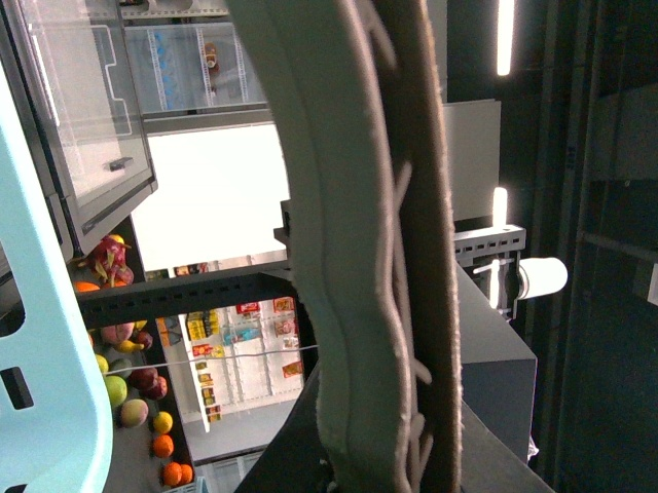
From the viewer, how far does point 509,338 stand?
13.81 inches

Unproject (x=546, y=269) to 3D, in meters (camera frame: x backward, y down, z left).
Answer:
(-0.835, 0.038, -0.447)

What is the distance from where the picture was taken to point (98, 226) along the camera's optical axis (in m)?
0.842

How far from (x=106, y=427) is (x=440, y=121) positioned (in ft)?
0.767

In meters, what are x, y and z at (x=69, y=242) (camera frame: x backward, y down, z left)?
(-0.673, -0.014, 0.428)

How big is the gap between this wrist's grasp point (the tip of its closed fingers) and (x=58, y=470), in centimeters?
19.1

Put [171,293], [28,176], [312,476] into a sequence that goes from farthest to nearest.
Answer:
1. [171,293]
2. [28,176]
3. [312,476]

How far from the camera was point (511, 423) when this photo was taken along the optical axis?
339 mm

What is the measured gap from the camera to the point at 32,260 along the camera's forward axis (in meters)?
0.195

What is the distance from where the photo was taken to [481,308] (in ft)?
1.306

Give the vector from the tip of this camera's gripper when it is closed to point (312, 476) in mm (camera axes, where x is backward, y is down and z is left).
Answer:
(44, 11, 11)

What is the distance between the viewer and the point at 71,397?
21.0 centimetres

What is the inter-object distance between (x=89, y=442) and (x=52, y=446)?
0.061 feet

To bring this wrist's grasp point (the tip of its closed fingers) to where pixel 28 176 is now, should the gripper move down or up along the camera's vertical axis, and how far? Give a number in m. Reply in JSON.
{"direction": "up", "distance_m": 0.057}

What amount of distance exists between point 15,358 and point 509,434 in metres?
0.353

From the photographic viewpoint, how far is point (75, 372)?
0.208 metres

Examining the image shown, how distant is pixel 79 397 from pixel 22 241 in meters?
0.084

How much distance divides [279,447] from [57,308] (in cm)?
18.8

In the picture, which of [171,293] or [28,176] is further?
[171,293]

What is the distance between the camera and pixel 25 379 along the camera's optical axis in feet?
0.684

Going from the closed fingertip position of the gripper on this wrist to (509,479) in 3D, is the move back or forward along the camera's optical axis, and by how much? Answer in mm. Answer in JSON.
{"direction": "back", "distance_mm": 43}

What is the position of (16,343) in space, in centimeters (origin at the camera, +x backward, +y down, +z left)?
(-20.1, 4.6, 15.4)

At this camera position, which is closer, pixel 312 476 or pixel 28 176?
pixel 312 476

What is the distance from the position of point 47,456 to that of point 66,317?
0.234ft

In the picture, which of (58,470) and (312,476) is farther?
(58,470)

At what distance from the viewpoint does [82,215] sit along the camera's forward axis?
2.551 feet

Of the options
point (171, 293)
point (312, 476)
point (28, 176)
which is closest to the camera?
point (312, 476)
